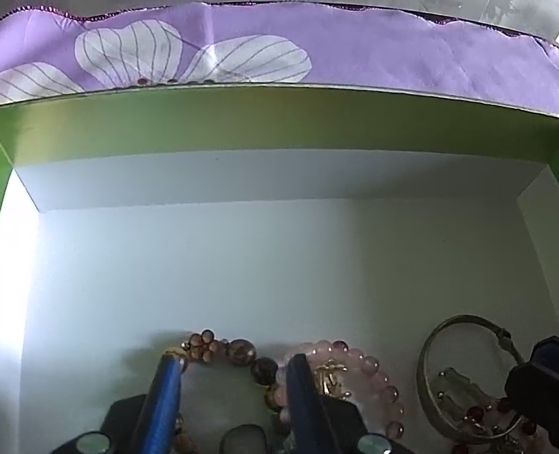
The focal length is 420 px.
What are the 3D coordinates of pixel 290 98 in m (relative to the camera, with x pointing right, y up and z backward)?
(0.005, 0.046, -0.148)

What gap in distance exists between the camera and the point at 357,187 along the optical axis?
203 millimetres

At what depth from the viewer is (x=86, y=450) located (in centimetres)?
6.9

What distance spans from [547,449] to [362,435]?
15.1cm

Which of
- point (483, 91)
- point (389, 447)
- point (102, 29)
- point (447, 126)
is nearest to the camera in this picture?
point (389, 447)

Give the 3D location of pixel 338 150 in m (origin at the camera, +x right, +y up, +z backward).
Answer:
(0.025, 0.033, -0.177)

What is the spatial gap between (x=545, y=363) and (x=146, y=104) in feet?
0.541

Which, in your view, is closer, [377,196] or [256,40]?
[377,196]

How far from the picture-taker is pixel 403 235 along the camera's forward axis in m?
0.205

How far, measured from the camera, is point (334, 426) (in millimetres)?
85

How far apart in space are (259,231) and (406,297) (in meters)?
0.075

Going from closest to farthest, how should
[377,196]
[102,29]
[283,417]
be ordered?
[283,417], [377,196], [102,29]

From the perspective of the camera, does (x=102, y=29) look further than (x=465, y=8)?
No

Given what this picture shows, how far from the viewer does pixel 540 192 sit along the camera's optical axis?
0.687 feet

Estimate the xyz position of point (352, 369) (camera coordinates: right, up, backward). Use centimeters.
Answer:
(3.1, -5.7, -16.4)

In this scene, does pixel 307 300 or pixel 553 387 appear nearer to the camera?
pixel 553 387

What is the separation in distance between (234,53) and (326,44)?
70 mm

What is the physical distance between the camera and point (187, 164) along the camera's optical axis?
171 millimetres

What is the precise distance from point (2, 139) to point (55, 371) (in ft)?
0.317

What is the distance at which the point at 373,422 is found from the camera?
0.156 m

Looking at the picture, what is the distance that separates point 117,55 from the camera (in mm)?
252

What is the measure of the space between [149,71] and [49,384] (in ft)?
0.631

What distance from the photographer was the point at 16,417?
13.2 cm
